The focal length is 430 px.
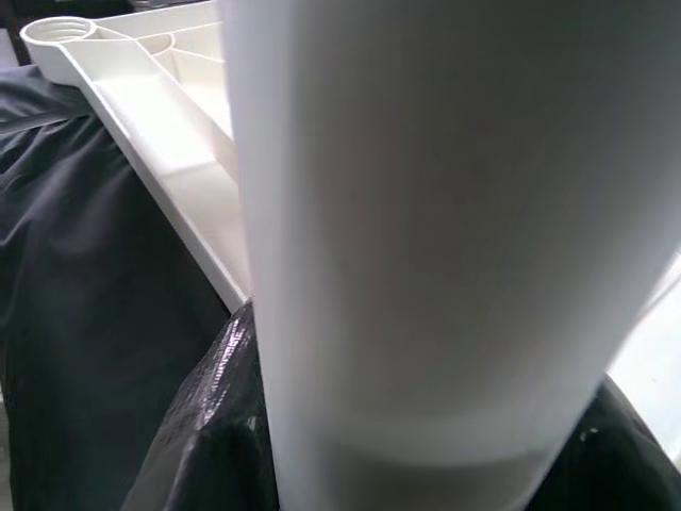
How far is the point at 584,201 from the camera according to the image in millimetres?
49

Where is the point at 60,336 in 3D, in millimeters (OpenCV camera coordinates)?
(-121, 38, 186)

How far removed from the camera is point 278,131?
5.5cm

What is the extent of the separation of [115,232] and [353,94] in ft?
0.676

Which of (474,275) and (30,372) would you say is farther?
(30,372)

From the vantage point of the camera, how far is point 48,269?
0.673 ft

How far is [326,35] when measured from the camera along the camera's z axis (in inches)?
1.90

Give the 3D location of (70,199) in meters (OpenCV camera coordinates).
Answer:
(-0.143, -0.027, 0.228)

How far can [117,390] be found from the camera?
0.575 ft

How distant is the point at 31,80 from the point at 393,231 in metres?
0.341

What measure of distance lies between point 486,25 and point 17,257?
24.0 cm

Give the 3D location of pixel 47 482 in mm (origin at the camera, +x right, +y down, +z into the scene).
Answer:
(-103, 82, 152)

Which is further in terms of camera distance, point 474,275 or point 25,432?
point 25,432

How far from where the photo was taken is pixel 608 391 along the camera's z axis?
2.58 inches

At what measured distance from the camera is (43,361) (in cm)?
17.9

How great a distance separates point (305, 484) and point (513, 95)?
56 millimetres

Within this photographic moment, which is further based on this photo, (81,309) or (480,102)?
(81,309)

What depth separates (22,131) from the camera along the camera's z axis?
26.3 cm

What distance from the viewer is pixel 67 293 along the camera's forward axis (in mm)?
199

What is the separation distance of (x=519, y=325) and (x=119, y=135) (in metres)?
0.252

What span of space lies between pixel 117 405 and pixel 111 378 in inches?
0.49
